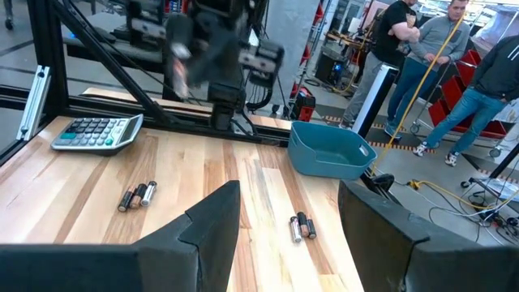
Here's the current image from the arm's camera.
<question>Tell me how wide the blue bin near (330,153) is.
(1) 6.3 cm
(2) 11.6 cm
(3) 21.0 cm</question>
<answer>(3) 21.0 cm</answer>
<question>Which is the more distant of the blue bin near (330,153) and the silver battery near (152,186)?
(1) the blue bin
(2) the silver battery</question>
<answer>(1) the blue bin</answer>
<question>What is the distance between the blue bin near (330,153) and the silver battery near (152,186), measured point to point?
(1) 48.3 cm
(2) 73.1 cm
(3) 110.6 cm
(4) 31.9 cm</question>
<answer>(1) 48.3 cm</answer>
